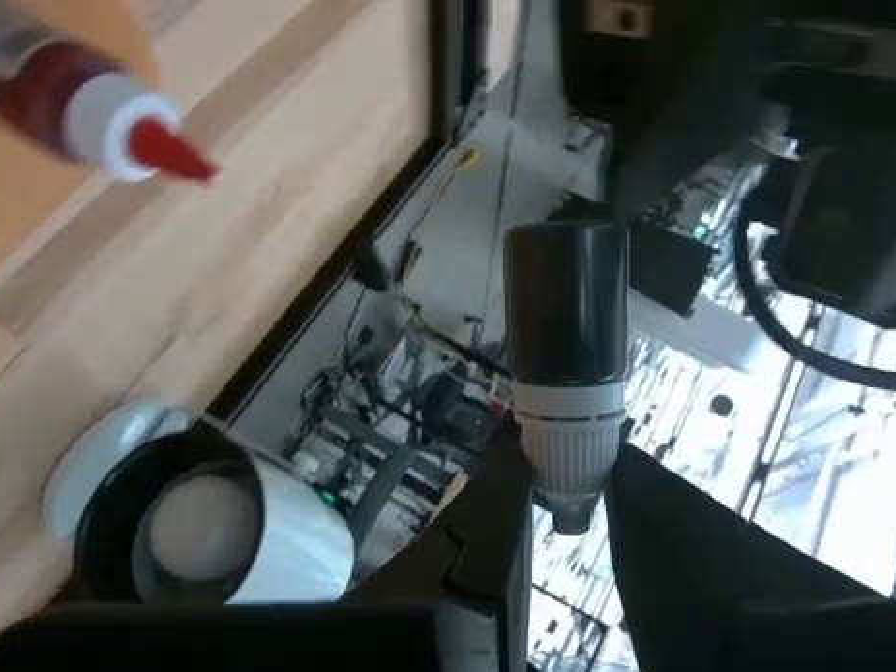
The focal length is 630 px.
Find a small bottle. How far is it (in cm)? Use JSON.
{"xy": [68, 97], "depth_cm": 17.0}
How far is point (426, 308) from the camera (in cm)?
387.5
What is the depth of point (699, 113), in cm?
12.0
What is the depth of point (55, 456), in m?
0.36
